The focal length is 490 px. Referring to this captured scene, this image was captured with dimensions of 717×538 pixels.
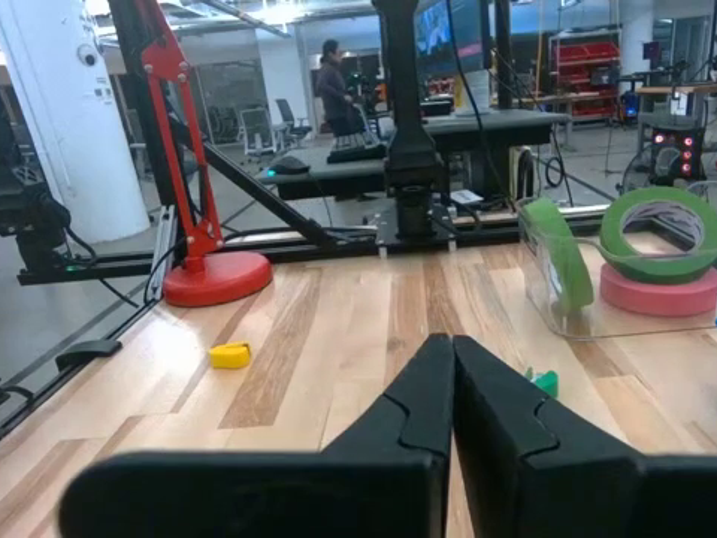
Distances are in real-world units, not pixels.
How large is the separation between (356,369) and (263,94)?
13.870 ft

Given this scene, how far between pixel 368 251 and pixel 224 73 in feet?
13.115

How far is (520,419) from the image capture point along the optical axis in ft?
0.211

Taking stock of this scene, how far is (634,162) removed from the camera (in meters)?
3.614

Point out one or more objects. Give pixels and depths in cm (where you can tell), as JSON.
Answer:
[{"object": "green roll", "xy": [660, 224]}, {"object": "pink roll", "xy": [660, 292], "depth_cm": 45.9}]

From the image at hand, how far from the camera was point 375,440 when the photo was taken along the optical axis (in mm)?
61

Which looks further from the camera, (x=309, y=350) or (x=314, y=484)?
(x=309, y=350)

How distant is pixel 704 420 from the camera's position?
323mm

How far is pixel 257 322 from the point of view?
587mm

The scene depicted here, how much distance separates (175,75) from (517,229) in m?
0.527

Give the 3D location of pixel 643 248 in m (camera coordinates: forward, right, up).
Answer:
(0.603, 0.375, 0.027)

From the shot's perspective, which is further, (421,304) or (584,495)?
(421,304)

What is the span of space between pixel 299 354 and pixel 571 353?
264 millimetres

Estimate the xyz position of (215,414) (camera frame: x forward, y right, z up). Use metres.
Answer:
(0.421, -0.118, -0.123)

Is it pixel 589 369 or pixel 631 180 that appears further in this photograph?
pixel 631 180

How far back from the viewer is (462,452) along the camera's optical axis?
3.48 inches

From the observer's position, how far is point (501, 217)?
818 mm

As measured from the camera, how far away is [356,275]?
0.692 meters
